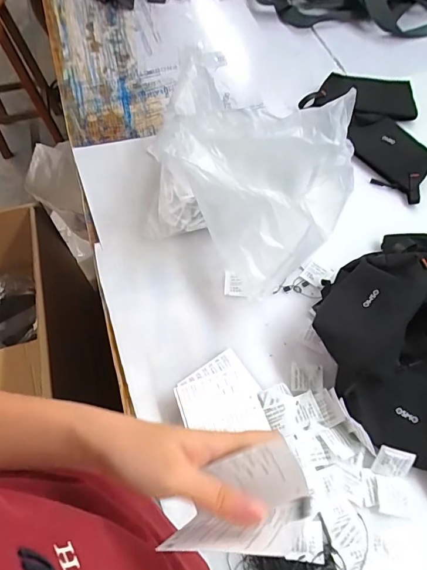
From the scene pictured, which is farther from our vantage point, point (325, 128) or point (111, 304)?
point (111, 304)

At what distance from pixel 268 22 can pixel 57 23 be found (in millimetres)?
570

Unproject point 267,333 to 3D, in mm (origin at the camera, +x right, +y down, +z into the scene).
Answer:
(79, 71, 586)

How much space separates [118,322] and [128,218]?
0.652 ft

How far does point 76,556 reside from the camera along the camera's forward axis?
0.204 metres

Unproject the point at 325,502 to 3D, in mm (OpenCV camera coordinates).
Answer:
(132, 255, 472)

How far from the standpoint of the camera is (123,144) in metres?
0.807

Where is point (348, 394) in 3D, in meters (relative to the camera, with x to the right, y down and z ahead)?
(0.166, 0.133, 0.491)

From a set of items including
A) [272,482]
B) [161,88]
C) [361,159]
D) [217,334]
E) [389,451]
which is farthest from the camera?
[161,88]

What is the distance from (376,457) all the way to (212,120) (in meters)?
0.482

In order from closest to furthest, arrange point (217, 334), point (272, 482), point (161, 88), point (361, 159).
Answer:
point (272, 482) → point (217, 334) → point (361, 159) → point (161, 88)

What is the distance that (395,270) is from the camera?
521 millimetres

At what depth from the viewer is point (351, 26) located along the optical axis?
1.030 metres

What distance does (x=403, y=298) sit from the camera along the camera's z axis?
498 mm

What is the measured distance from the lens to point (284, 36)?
1.050 meters

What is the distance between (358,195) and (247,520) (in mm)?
627

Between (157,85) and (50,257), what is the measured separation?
0.500m

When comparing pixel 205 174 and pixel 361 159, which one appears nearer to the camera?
pixel 205 174

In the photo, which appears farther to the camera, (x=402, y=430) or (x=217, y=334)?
(x=217, y=334)

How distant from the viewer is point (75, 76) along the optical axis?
0.901 meters

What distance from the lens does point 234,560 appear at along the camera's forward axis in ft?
1.473

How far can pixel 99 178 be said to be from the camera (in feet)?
2.501

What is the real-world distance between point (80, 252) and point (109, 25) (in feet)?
2.033
